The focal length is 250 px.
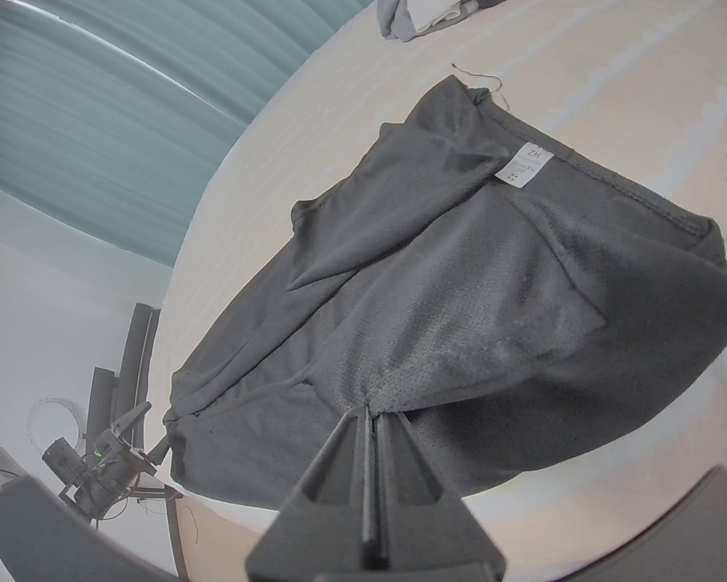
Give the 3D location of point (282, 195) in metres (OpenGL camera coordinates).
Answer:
(-0.118, 0.137, -0.335)

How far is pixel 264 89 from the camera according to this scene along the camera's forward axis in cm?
113.5

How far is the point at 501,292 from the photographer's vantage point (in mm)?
93

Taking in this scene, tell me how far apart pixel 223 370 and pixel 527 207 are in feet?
1.05

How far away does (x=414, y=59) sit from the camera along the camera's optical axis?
237mm

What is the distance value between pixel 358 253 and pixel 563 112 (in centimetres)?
16.8

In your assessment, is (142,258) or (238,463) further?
(142,258)

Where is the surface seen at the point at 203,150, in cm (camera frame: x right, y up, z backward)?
(-107.3, 92.4, -134.7)

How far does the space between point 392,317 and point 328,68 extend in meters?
0.69

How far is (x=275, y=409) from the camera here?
0.19 meters

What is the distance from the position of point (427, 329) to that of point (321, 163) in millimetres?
268

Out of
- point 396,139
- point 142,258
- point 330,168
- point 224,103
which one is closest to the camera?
point 396,139

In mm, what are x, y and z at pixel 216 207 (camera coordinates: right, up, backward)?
(-472, 262, -706)

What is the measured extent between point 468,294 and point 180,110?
187.3 cm

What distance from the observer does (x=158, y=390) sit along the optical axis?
1.891 feet

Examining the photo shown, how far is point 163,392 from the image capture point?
0.53 metres

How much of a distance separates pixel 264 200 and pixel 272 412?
33.0 cm

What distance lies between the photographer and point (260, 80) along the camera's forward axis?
108.2 centimetres

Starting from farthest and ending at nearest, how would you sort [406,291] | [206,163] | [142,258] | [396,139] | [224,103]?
1. [142,258]
2. [206,163]
3. [224,103]
4. [396,139]
5. [406,291]

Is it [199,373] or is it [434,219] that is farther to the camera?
[199,373]

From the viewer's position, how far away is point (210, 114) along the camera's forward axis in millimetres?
1166

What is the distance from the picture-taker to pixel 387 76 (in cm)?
26.3

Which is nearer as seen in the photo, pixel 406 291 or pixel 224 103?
pixel 406 291
